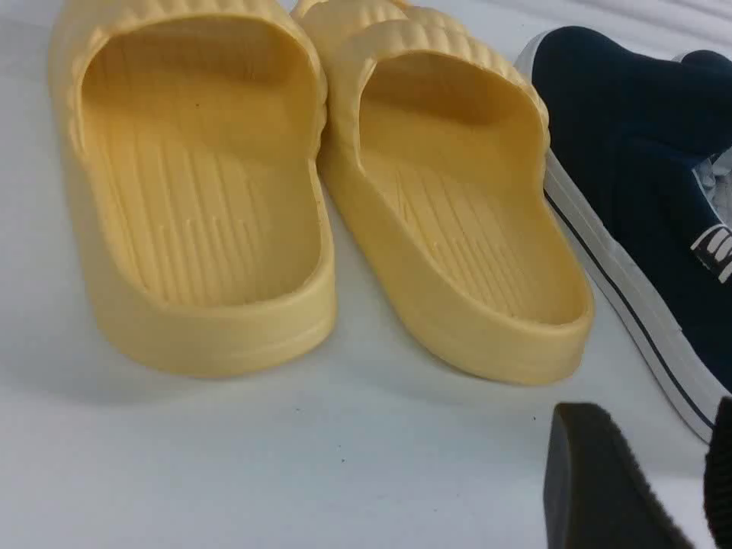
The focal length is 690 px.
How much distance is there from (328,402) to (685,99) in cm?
19.7

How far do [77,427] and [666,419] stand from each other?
209 mm

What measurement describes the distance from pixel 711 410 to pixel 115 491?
0.206m

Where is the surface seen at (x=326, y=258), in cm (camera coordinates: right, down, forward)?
(-1.3, -0.6, 23.6)

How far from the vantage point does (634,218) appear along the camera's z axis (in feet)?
0.940

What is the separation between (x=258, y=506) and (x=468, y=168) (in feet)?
0.601

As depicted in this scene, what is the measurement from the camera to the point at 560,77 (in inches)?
13.28

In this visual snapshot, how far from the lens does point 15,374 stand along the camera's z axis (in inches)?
8.39

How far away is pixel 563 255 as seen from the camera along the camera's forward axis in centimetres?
27.9

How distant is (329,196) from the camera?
0.982ft

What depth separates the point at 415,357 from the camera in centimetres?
25.4

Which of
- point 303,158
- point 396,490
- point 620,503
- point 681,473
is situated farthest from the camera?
point 303,158

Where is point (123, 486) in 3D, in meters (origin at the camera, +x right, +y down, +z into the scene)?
(-0.068, 0.060, 0.197)

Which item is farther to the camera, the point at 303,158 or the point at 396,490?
the point at 303,158

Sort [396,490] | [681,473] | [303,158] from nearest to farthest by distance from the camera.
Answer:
1. [396,490]
2. [681,473]
3. [303,158]

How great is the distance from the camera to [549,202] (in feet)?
1.103

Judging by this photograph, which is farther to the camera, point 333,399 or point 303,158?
point 303,158

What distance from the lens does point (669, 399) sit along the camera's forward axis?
0.270m

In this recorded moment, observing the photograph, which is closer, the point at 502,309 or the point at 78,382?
the point at 78,382

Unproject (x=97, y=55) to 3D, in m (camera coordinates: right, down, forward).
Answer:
(-0.115, -0.094, 0.304)

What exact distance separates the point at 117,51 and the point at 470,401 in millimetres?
214

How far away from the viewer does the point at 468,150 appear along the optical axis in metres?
0.325

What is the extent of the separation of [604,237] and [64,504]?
23.0 centimetres
